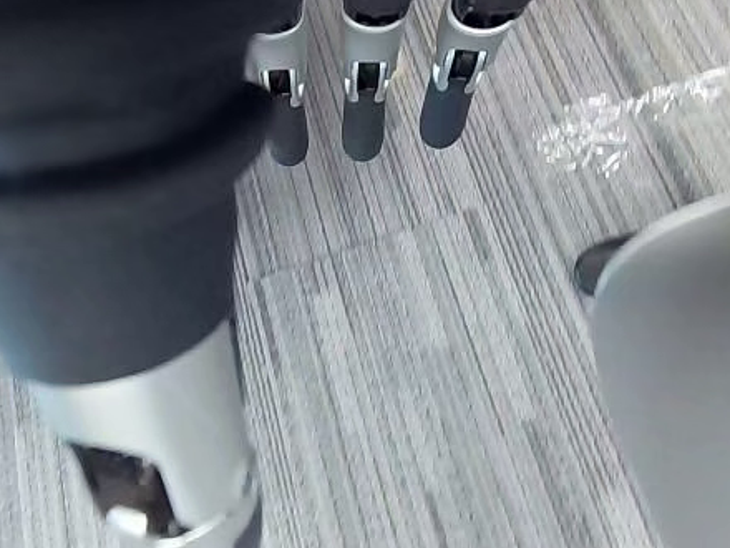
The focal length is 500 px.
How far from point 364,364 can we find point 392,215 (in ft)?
0.591

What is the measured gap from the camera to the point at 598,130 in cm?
58.4

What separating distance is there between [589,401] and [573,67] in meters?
0.367

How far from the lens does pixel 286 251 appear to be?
62.9cm

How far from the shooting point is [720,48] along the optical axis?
57.6 centimetres

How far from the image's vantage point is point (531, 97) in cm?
60.4

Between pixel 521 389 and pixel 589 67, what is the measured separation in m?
0.367

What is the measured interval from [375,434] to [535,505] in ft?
0.558

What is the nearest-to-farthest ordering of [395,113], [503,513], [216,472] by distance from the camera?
1. [216,472]
2. [503,513]
3. [395,113]

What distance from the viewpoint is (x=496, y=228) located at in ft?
1.922

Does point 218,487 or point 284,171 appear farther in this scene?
point 284,171

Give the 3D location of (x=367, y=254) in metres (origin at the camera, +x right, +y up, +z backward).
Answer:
(0.001, 0.023, -0.608)

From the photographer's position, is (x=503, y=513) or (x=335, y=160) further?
(x=335, y=160)

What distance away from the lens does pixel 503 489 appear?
21.25 inches

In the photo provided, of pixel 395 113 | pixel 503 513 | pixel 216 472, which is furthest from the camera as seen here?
pixel 395 113

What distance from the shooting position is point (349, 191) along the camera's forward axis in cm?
62.6

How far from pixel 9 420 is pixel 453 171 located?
2.307ft

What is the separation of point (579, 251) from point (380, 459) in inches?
12.21

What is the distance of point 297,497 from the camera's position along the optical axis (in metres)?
0.574

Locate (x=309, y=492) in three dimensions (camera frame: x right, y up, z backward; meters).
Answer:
(-0.065, -0.248, -0.574)

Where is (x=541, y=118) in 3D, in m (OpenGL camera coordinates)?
(0.197, 0.176, -0.598)

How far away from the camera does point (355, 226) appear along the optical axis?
617 millimetres
